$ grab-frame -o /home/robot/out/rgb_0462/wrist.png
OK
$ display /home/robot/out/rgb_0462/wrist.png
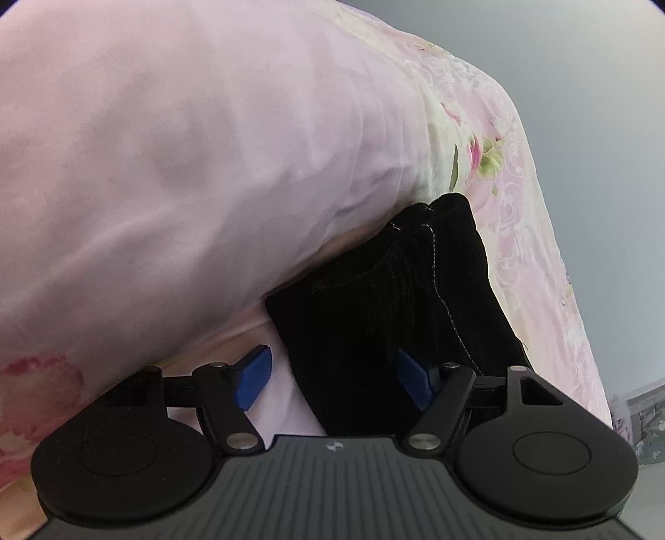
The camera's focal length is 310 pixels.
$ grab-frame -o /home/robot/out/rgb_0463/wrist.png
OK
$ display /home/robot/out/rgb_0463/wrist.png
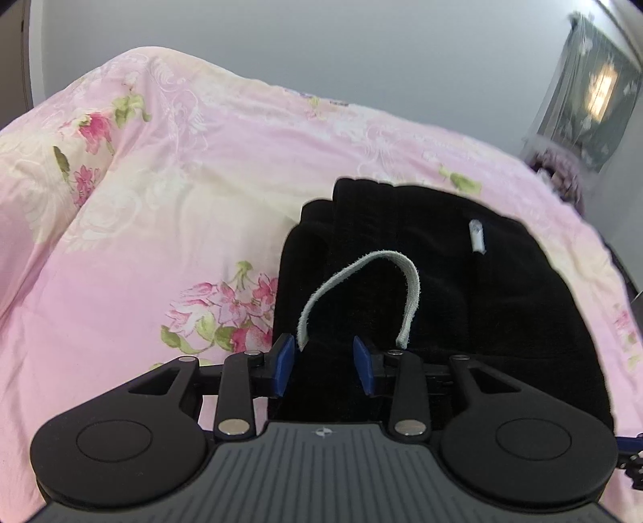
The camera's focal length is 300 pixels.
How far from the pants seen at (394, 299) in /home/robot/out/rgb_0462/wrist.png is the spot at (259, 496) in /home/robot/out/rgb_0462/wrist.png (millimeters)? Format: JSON {"estimate_mm": 134}
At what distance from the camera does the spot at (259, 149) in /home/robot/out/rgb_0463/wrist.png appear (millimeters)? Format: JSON {"estimate_mm": 398}
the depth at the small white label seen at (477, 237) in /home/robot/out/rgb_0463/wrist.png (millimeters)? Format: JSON {"estimate_mm": 218}
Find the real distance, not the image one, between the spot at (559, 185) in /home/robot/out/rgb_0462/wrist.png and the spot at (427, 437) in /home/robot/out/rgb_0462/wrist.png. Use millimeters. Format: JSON {"estimate_mm": 1551}
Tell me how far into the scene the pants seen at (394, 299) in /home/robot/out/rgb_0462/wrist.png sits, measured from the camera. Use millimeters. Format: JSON {"estimate_mm": 167}
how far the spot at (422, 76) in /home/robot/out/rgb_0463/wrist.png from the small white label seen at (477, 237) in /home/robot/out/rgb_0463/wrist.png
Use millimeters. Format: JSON {"estimate_mm": 1564}
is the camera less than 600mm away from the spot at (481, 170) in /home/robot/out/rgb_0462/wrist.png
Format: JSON {"estimate": true}
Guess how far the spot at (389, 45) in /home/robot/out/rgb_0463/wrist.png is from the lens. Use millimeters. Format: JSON {"estimate_mm": 1193}
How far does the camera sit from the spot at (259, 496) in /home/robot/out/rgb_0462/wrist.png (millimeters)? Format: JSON {"estimate_mm": 45}
